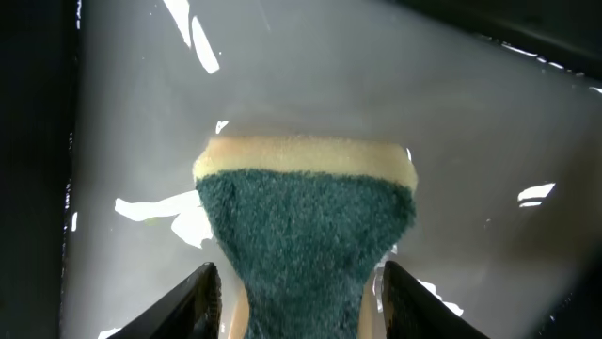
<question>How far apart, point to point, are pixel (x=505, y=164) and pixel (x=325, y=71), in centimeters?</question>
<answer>6.0 centimeters</answer>
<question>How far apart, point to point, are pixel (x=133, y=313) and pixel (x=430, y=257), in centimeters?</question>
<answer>11.3 centimeters</answer>
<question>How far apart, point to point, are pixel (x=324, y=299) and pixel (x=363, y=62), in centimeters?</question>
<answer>6.3 centimeters</answer>
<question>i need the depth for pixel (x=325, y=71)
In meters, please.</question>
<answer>0.083 meters</answer>
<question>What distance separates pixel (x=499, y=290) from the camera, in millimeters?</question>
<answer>106 millimeters</answer>
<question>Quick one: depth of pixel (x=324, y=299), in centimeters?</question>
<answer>7.6 centimeters</answer>
